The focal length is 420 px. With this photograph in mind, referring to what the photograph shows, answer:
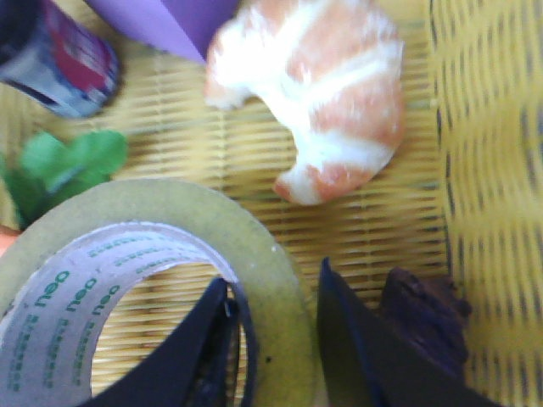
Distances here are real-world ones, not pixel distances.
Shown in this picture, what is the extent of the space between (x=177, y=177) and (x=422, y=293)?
0.133 meters

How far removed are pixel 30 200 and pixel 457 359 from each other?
19.7cm

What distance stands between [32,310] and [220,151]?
0.414 ft

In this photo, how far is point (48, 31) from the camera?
174 mm

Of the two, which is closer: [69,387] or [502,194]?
[69,387]

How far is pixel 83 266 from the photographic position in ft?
0.421

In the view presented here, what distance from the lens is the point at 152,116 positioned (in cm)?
23.2

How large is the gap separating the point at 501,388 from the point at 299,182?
115mm

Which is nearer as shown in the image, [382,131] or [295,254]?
[382,131]

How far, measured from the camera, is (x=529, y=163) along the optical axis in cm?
15.8

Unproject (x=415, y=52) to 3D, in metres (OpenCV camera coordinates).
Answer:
(0.076, -0.073, 0.217)

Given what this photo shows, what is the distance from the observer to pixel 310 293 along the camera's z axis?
0.354 feet

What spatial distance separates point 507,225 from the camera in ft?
0.547

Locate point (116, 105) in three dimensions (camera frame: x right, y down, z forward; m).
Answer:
(-0.085, -0.049, 0.234)

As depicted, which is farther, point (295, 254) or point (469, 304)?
point (295, 254)

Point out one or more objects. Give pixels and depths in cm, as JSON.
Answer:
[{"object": "bread-like toy", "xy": [321, 94], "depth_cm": 17.7}, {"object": "tape", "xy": [280, 270], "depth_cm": 10.8}, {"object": "yellow wicker basket", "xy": [493, 170], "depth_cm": 17.5}]

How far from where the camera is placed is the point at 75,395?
0.464 feet

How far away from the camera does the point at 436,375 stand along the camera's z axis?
0.226 feet
